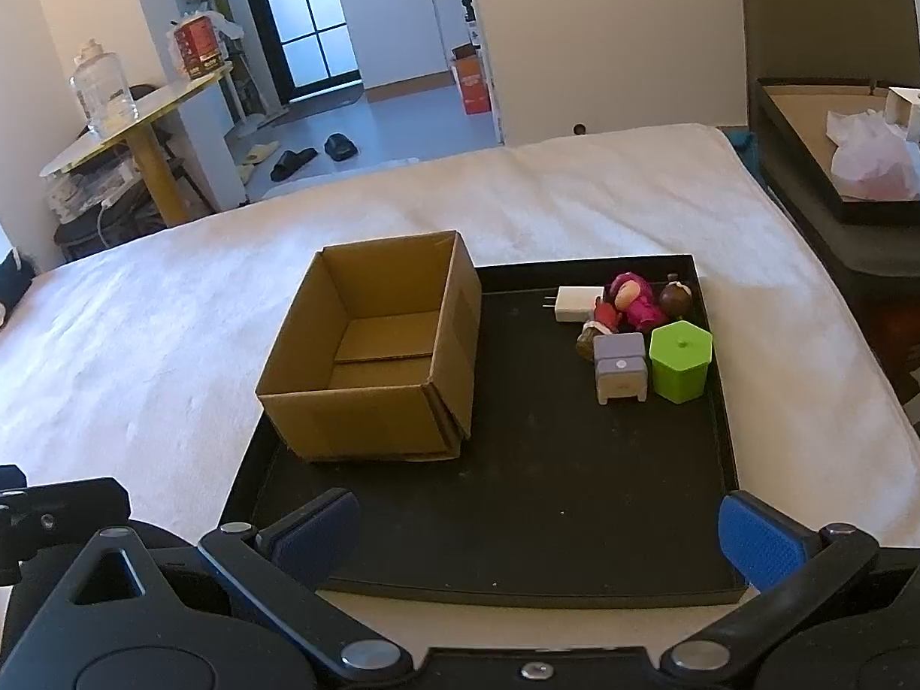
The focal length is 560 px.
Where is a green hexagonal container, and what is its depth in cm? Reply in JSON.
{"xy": [682, 349], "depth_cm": 43.2}
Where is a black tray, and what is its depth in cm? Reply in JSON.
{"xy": [569, 501], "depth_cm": 40.4}
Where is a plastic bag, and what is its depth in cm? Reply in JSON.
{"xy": [870, 165], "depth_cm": 59.8}
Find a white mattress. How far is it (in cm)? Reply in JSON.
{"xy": [127, 366], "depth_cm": 62.0}
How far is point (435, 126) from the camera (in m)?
2.22
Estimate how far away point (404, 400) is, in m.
0.38
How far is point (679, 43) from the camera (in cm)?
150.9
